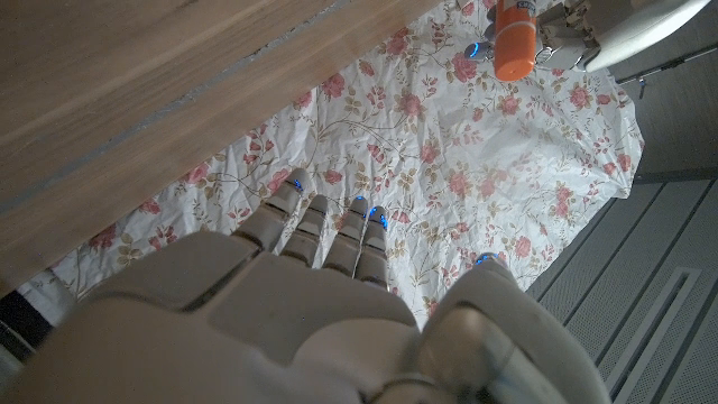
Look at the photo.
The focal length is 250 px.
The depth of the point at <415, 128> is 66.8 cm.
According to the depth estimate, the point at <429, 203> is 69.4 cm from the camera.
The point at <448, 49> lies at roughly 69.5 cm from the camera.
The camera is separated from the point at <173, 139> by 37.4 cm.
